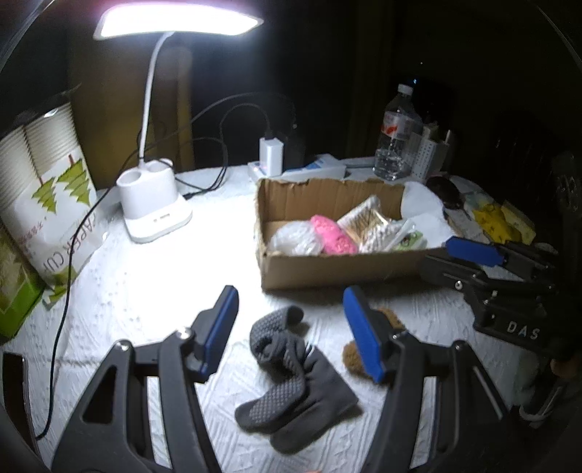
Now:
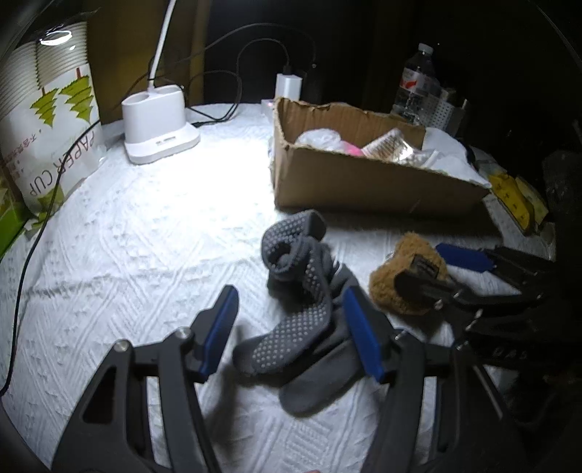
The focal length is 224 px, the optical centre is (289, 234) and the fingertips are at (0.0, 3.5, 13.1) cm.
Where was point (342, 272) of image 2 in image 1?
[313, 355]
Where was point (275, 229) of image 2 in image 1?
[259, 326]
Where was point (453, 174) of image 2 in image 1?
[427, 238]
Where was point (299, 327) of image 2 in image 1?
[282, 394]
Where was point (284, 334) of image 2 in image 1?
[271, 398]
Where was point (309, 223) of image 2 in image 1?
[285, 319]
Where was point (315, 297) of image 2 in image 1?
[293, 371]
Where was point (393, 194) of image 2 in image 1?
[365, 271]
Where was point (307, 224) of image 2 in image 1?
[284, 320]
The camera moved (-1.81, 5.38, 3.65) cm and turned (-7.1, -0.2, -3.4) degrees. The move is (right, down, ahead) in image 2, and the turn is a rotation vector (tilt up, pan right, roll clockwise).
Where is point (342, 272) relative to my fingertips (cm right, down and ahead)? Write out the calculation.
Same point in image 1: (313, 355)
Lens distortion: too large to triangulate
Depth ≈ 13.5 cm
Right of the camera ≈ 3.3 cm
Down from the camera ≈ 2.4 cm
From the fingertips = (right, down, depth) − fingertips = (3.3, 2.4, 13.5) − (0.0, 3.5, 13.1) = (3.3, -1.1, 0.4) cm
Between the fingers? maybe
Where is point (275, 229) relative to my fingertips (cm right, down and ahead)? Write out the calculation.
Same point in image 1: (259, 326)
Lens distortion: too large to triangulate
Depth ≈ 13.9 cm
Right of the camera = (x − centre x) × depth ÷ focal length = (275 − 289) × 13.9 ÷ 224 = -0.9 cm
Down from the camera = (y − centre y) × depth ÷ focal length = (229 − 234) × 13.9 ÷ 224 = -0.3 cm
From the fingertips = (right, down, depth) − fingertips = (-0.9, -0.3, 13.9) − (0.0, 3.5, 13.1) = (-0.9, -3.8, 0.8) cm
Between the fingers? no
